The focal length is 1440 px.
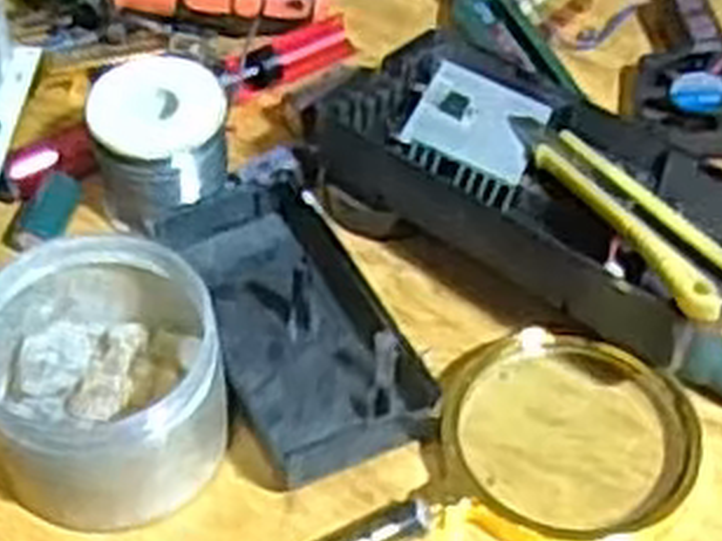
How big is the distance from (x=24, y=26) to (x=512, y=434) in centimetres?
29.3

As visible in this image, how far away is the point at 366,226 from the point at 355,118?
42mm

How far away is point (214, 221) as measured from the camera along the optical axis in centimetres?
56.3

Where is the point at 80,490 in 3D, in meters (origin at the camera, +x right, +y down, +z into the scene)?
(-0.093, 0.073, 0.467)

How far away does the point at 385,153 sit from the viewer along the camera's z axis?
1.811 feet

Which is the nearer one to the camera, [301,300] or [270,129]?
[301,300]

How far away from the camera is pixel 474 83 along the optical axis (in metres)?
0.567

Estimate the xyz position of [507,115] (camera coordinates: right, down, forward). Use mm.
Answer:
(55, -58, 558)

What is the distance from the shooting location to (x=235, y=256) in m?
0.562

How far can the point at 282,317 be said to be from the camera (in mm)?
541

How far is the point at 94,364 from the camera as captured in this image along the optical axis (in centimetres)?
50.8

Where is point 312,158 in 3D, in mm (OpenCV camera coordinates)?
(-19, -44, 572)

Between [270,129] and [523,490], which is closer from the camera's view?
[523,490]

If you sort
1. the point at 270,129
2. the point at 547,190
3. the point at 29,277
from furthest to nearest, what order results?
the point at 270,129 → the point at 547,190 → the point at 29,277

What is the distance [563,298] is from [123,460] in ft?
0.536

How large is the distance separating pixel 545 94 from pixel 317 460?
0.178 metres

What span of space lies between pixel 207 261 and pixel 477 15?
0.172m

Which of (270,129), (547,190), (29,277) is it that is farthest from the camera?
(270,129)

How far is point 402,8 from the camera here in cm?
66.0

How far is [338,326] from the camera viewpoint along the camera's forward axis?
1.768ft

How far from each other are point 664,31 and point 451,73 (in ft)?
0.411

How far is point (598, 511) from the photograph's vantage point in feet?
1.626

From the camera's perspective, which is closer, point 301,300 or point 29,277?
point 29,277
